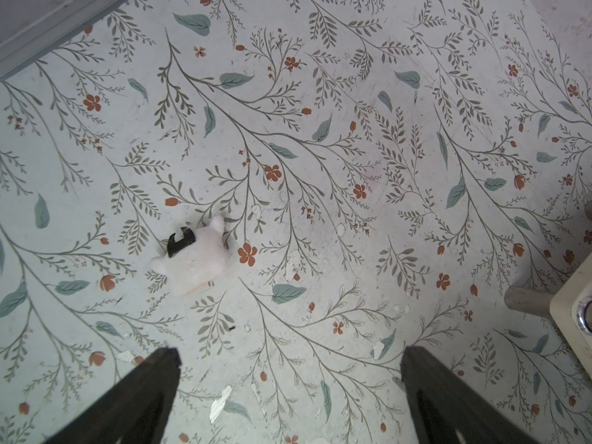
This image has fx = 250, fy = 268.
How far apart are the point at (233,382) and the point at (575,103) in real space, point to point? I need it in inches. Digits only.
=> 19.3
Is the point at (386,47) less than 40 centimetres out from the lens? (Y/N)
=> Y
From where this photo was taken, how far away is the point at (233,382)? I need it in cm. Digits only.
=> 21.6
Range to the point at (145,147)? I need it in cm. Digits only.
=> 21.7
